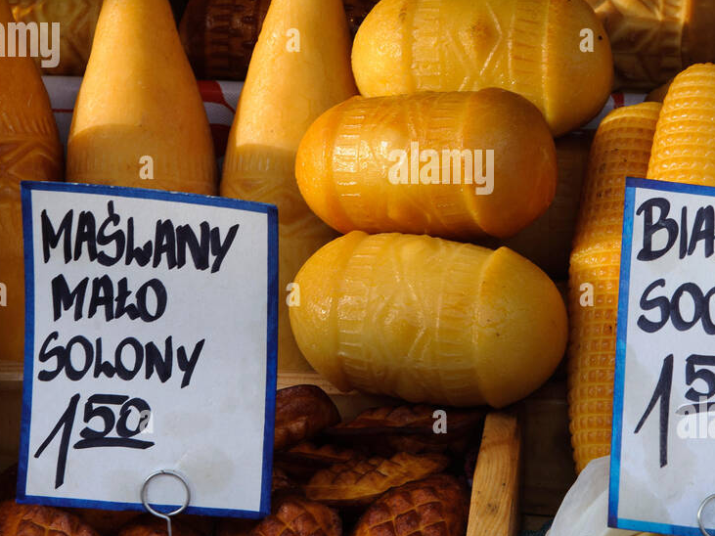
range the cone-shaped cheese at 289,108 to the oval cheese loaf at 427,320 ... 16.2cm
the oval cheese loaf at 427,320 distance to camera ... 77.9cm
depth reading for the cone-shaped cheese at 289,108 ... 88.3cm
sensor-to-pixel 590,395 distance ... 78.2cm
pixel 496,513 observed depth ... 73.9cm
pixel 590,431 camera range ... 77.5cm
